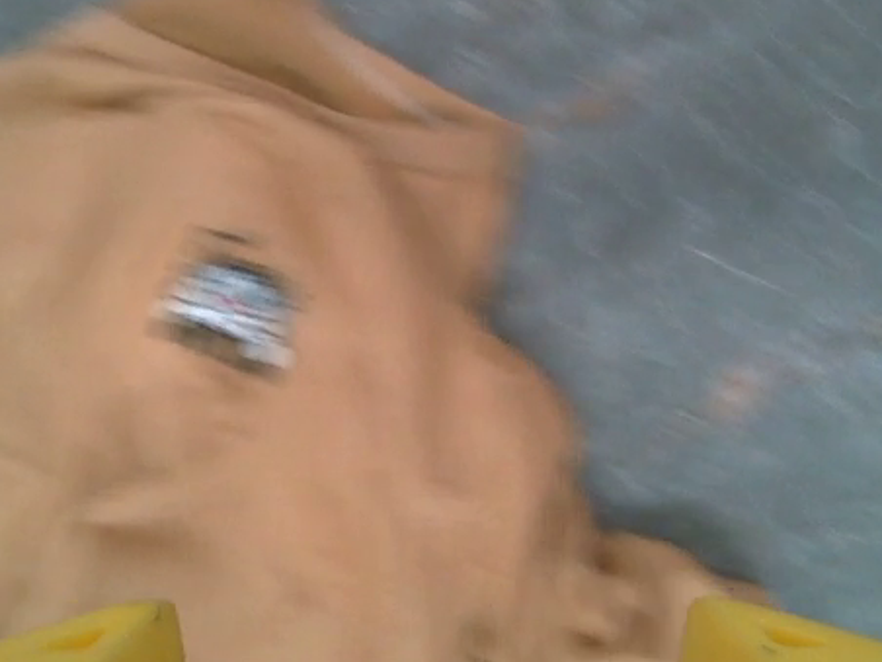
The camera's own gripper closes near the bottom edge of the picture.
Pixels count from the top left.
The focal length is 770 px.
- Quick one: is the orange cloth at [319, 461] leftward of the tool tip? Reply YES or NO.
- YES
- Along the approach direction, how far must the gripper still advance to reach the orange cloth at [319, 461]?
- Approximately 114 mm.
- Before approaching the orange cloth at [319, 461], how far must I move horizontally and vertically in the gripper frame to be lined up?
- Left by 32 mm and down by 53 mm.
